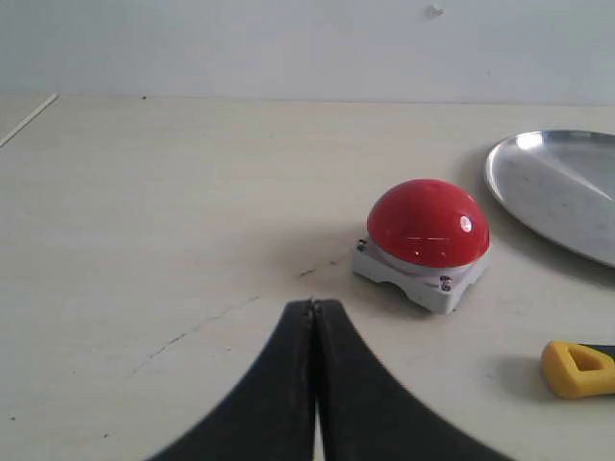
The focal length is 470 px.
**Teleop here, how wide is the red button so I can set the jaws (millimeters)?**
89 millimeters

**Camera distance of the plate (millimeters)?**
510 millimeters

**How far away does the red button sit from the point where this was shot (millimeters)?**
317 millimeters

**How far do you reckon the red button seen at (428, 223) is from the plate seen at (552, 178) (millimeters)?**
268 millimeters

